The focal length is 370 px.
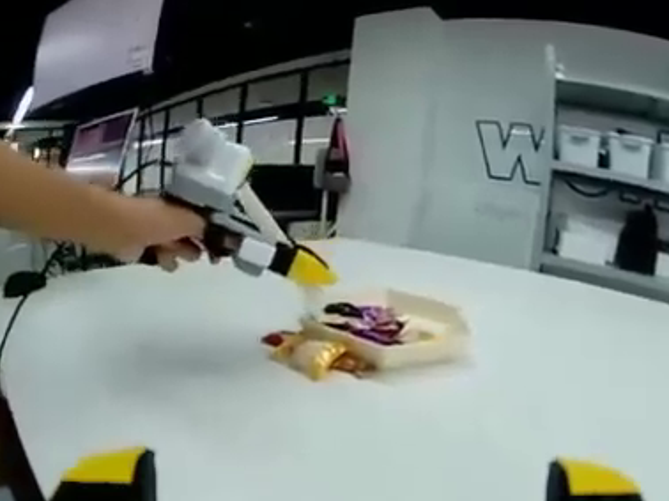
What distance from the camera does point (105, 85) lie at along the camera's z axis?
0.704 metres

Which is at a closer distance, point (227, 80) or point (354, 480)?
point (354, 480)

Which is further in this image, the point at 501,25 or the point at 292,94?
the point at 292,94

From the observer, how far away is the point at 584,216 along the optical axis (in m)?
2.098

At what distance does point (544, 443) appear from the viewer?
234 mm

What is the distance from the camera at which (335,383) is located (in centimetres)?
32.8

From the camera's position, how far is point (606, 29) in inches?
72.66

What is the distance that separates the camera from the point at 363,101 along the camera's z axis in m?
2.713

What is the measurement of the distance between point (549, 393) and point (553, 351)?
0.133 metres

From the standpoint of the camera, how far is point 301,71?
381.7cm

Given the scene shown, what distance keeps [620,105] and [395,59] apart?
5.407 ft

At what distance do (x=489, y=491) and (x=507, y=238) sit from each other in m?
1.095

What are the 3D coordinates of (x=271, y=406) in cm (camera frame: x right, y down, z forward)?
(-5.2, 12.5, 28.0)

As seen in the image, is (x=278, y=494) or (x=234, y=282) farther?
(x=234, y=282)

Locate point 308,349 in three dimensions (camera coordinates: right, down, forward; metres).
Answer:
(-0.025, 0.096, 0.353)

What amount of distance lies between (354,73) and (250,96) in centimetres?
199.3

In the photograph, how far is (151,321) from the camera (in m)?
0.434

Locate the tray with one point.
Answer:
[413, 317]
